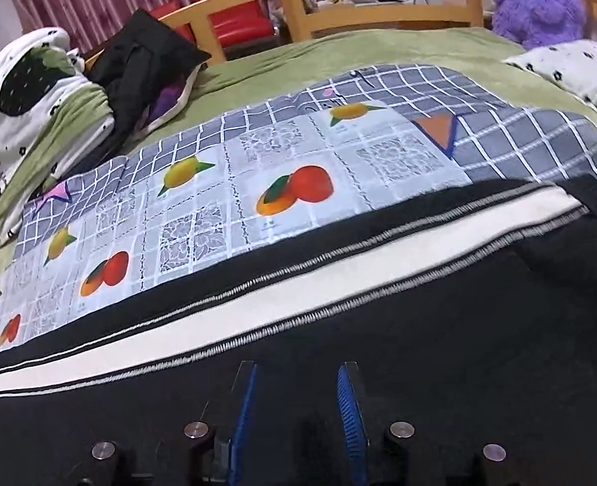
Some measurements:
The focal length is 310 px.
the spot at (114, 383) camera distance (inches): 8.0
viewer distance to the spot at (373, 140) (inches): 13.9
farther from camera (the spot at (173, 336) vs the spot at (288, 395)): spot at (173, 336)
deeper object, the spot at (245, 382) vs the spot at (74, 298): spot at (74, 298)
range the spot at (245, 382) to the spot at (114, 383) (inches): 7.0
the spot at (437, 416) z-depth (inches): 5.6
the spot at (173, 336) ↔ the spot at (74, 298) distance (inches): 8.2
